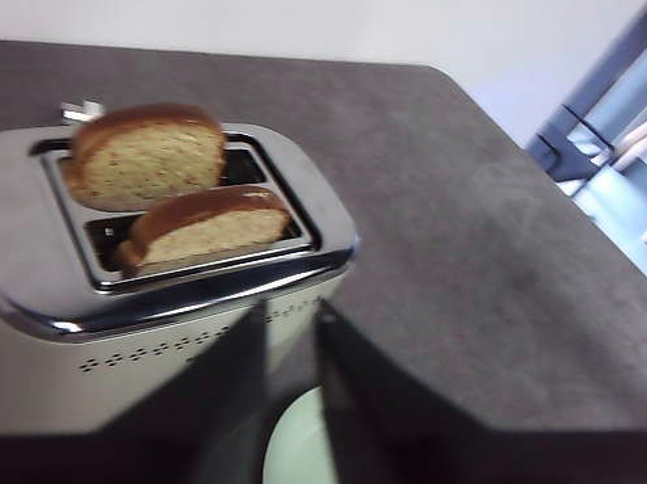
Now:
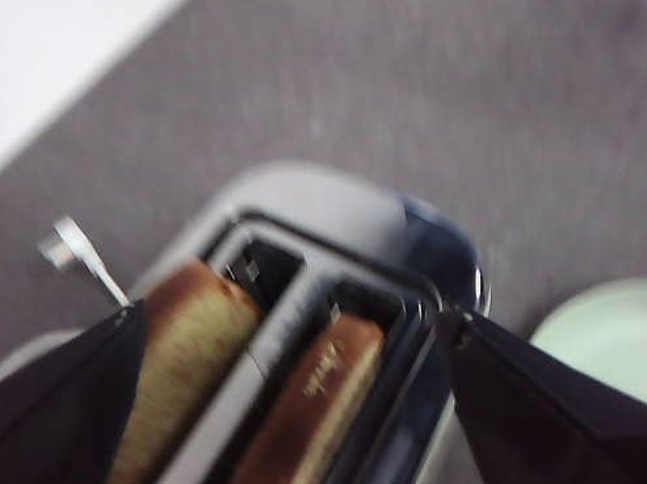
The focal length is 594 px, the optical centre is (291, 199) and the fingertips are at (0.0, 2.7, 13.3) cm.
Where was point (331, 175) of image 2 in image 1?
[309, 161]
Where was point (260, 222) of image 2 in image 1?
[254, 149]
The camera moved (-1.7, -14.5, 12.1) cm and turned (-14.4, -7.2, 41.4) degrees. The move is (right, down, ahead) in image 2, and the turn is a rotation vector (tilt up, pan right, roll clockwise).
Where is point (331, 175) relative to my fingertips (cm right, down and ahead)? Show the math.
Same point in image 1: (309, 161)
Lens distortion: small
Without the rotation = (309, 161) rotated by (14.4, 7.2, -41.4) degrees = (295, -12)
Parallax in y = -12 − 175 = -187 px
Pixels from centre = -12 − 199 = -211 px
Depth = (focal length × move down − pixels from centre × move ahead) ÷ parallax = (594 × (-14.5) − (-211) × 12.1) ÷ (-187) = (-8613 − (-2553.1)) ÷ (-187) = -6059.9 ÷ (-187) = 32.4 cm
Right of the camera = (x − centre x) × depth ÷ focal length = (331 − 291) × 32.4 ÷ 594 = 2.2 cm
Down from the camera = (y − centre y) × depth ÷ focal length = (175 − 199) × 32.4 ÷ 594 = -1.3 cm
Offset = (right, down, depth) − fingertips = (2.2, -1.3, 32.4) − (0.0, 2.7, 13.3) = (2.2, -4.0, 19.1) cm
Is that point where the fingertips would close? no
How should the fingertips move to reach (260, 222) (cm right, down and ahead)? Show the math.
Same point in image 1: (254, 149)
Lens distortion: small
Without the rotation = (254, 149) rotated by (14.4, 7.2, -41.4) degrees = (244, 19)
Parallax in y = 19 − 222 = -203 px
Pixels from centre = 19 − 199 = -180 px
Depth = (focal length × move down − pixels from centre × move ahead) ÷ parallax = (594 × (-14.5) − (-180) × 12.1) ÷ (-203) = (-8613 − (-2178)) ÷ (-203) = -6435 ÷ (-203) = 31.7 cm
Right of the camera = (x − centre x) × depth ÷ focal length = (260 − 291) × 31.7 ÷ 594 = -1.7 cm
Down from the camera = (y − centre y) × depth ÷ focal length = (222 − 199) × 31.7 ÷ 594 = 1.2 cm
Offset = (right, down, depth) − fingertips = (-1.7, 1.2, 31.7) − (0.0, 2.7, 13.3) = (-1.7, -1.5, 18.4) cm
Is that point where the fingertips would close? no
